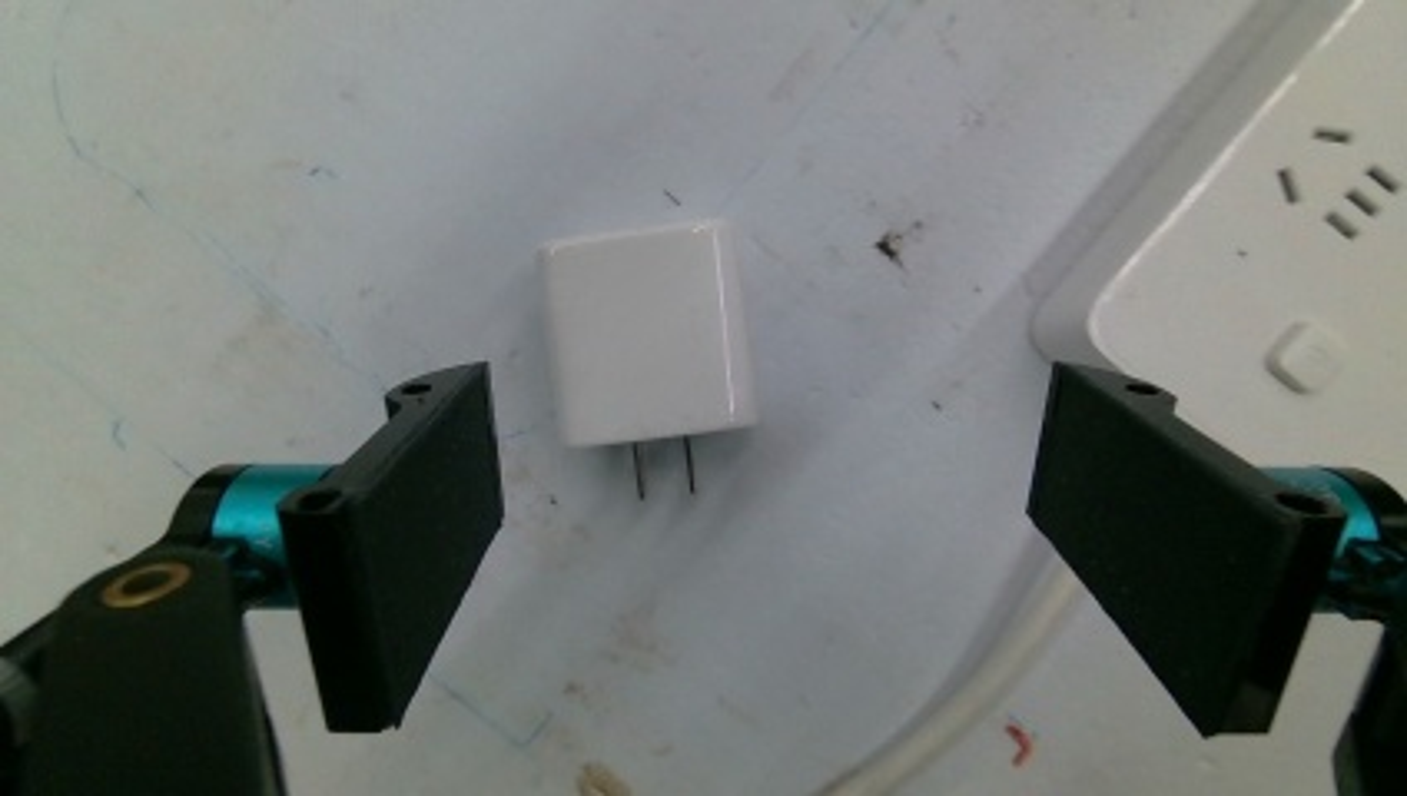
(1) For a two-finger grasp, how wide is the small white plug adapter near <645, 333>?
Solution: Best guess: 45 mm.
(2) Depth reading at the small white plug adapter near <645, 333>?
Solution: 163 mm, roughly.
